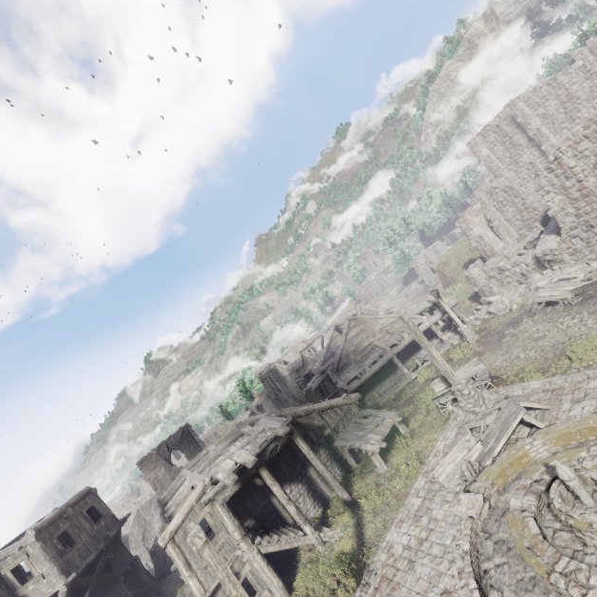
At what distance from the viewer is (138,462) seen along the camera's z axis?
29.8 m

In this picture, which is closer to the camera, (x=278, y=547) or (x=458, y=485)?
(x=458, y=485)

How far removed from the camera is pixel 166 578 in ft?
74.2

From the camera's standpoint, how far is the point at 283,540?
13.2m

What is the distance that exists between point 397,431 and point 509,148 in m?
36.1

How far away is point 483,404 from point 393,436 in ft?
24.2

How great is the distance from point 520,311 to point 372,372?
11046 mm

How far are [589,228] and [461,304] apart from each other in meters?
11.6

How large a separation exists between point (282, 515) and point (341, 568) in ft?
15.1

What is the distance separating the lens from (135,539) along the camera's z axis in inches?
1652

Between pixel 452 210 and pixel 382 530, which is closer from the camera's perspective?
pixel 382 530

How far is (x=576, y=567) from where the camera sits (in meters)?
5.00

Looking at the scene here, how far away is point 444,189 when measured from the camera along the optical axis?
7584cm

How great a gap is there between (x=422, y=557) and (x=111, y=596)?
20.2 metres

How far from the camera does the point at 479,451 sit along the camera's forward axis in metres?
9.97

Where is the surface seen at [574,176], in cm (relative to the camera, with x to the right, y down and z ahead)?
(1668, -737, 1867)

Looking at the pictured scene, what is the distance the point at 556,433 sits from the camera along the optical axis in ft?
25.9

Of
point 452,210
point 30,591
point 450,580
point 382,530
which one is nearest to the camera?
point 450,580

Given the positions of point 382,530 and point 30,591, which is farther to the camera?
point 30,591

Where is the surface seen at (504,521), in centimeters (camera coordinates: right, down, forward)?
(479, 518, 709)

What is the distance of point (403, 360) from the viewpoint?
2637cm

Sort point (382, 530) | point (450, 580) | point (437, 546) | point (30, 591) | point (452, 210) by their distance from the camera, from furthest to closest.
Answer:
point (452, 210)
point (30, 591)
point (382, 530)
point (437, 546)
point (450, 580)

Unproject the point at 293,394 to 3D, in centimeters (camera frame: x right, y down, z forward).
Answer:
(-97, 1944, 6120)
